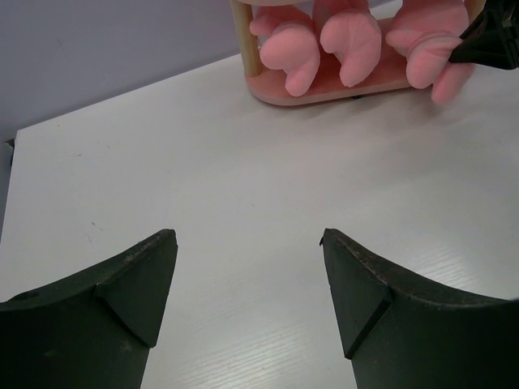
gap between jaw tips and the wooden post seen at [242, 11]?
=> approximately 42.1 cm
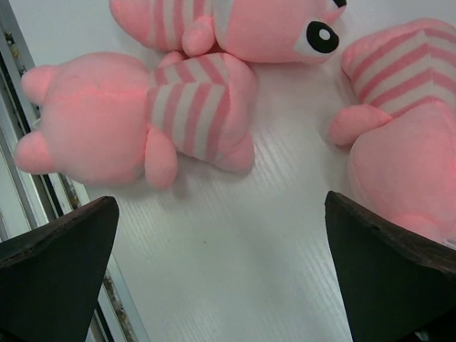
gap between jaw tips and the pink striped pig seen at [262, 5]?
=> approximately 18.4 cm
